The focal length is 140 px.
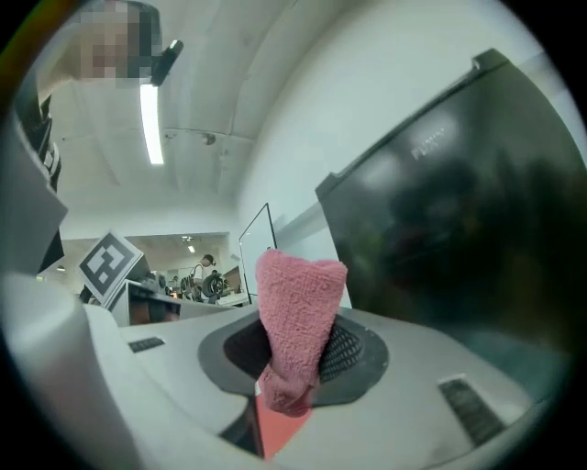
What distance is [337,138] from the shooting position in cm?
74.8

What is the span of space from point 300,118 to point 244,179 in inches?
62.39

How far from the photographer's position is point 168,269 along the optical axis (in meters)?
4.01

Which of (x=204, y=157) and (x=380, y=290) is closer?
(x=380, y=290)

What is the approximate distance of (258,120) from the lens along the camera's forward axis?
1.56 metres

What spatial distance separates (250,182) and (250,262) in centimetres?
121.6

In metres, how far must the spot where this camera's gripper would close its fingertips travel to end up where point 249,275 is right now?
1.89

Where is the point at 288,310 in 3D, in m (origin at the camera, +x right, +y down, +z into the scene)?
(-0.003, 0.037, 0.062)

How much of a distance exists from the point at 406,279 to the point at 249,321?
0.605ft

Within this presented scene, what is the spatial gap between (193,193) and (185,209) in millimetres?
419

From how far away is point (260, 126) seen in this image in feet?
5.42

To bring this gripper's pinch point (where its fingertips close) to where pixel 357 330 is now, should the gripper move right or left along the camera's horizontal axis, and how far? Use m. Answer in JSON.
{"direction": "right", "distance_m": 0.039}

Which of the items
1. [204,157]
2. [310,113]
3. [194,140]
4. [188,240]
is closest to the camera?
[310,113]

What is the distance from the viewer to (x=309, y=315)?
0.206ft

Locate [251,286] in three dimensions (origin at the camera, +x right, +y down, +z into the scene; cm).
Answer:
(-59.5, 72.6, 177.9)

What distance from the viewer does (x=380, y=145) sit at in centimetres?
15.0

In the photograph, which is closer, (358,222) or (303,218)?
(358,222)

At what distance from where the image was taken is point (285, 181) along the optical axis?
1.24 metres

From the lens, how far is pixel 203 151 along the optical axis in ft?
6.18

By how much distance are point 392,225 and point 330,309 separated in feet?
0.48

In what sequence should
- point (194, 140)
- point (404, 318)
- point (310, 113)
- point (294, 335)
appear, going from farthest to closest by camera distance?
point (194, 140) > point (310, 113) > point (404, 318) > point (294, 335)

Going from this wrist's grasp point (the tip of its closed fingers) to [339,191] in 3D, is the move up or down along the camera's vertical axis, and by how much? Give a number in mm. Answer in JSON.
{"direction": "up", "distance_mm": 124}

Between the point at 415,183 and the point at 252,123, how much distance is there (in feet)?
7.17

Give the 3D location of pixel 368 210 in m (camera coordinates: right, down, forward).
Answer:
(0.104, -0.033, 0.183)

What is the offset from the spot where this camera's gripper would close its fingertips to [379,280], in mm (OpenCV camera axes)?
(128, 15, 71)

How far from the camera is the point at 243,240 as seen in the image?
6.325 ft

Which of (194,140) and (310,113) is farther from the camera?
(194,140)
